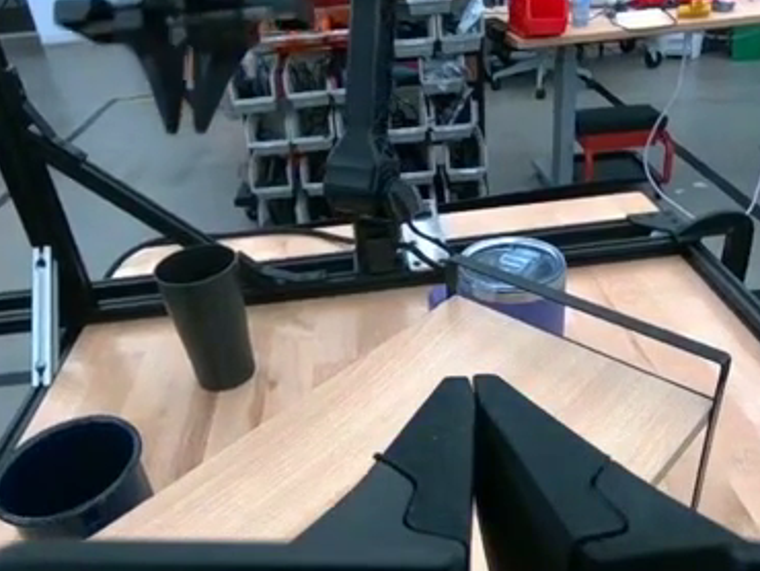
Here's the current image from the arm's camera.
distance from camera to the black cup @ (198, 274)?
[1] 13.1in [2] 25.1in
2
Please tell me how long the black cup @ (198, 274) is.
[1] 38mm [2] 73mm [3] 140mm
3
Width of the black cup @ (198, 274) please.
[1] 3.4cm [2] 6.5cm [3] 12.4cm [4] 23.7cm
2
